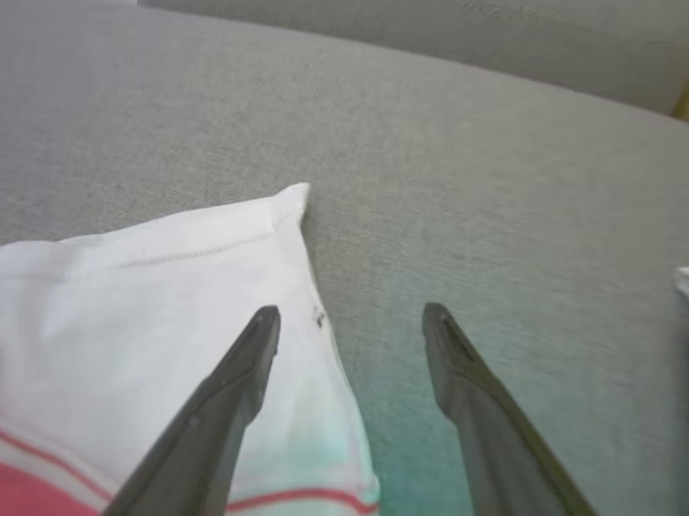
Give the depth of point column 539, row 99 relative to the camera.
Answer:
approx. 8.6 inches
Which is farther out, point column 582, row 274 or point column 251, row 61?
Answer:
point column 251, row 61
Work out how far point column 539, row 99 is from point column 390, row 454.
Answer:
approx. 8.6 inches
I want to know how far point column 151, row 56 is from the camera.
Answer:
approx. 8.9 inches
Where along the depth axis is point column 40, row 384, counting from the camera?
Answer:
approx. 4.7 inches
